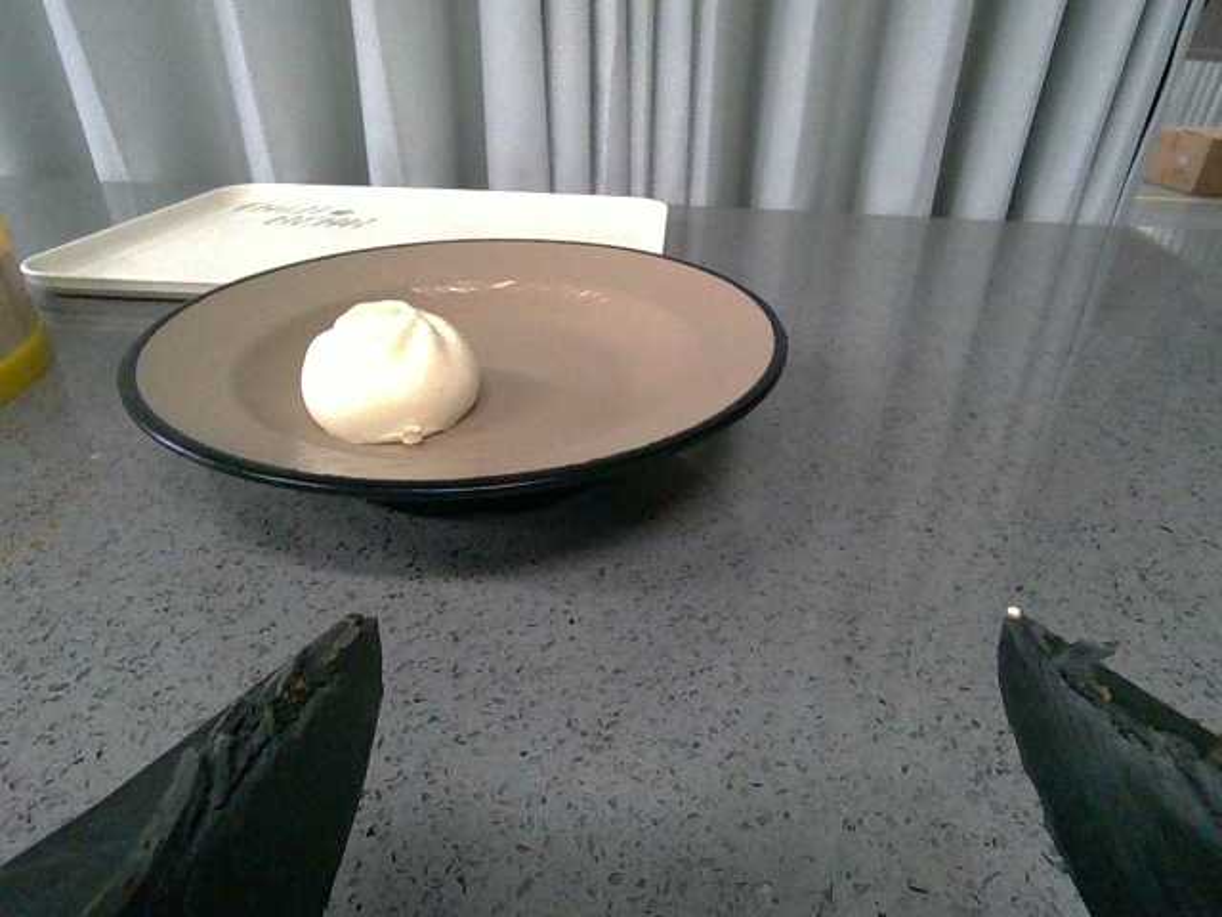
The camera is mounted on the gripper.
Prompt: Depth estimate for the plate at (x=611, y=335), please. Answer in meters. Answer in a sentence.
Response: The depth of the plate at (x=611, y=335) is 0.318 meters.

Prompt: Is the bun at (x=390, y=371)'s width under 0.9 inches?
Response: no

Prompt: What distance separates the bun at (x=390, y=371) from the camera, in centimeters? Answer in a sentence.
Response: In camera coordinates, the bun at (x=390, y=371) has a depth of 23.1 centimeters.

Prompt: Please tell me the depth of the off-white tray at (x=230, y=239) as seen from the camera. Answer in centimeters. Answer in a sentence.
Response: In camera coordinates, the off-white tray at (x=230, y=239) has a depth of 55.8 centimeters.

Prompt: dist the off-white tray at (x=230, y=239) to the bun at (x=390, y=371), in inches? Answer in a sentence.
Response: Between the off-white tray at (x=230, y=239) and the bun at (x=390, y=371), the distance is 16.4 inches.

